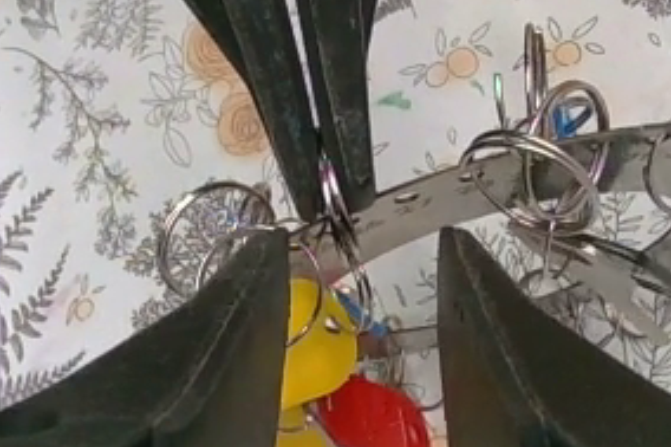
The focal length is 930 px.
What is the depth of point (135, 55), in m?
0.383
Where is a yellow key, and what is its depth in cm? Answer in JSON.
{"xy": [324, 355], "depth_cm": 16.1}
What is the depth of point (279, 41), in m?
0.137
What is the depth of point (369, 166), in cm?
14.5
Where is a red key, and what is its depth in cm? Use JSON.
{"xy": [372, 419], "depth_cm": 25.4}
